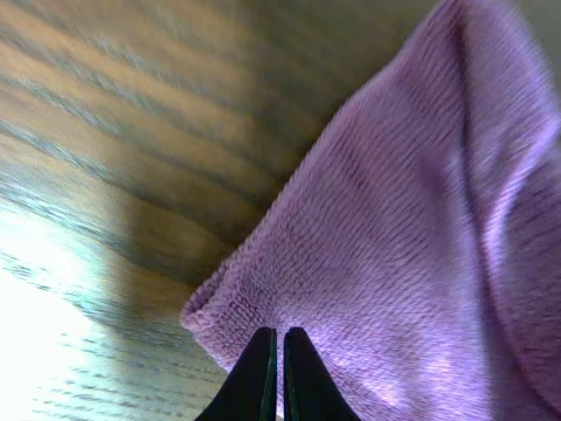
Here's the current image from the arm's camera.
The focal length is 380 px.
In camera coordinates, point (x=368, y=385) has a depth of 5 inches.
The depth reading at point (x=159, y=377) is 4 inches.
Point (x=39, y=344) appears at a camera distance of 4 inches.
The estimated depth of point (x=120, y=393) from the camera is 4 inches.
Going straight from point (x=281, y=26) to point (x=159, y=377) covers 4 inches.
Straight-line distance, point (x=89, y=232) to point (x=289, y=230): 2 inches.
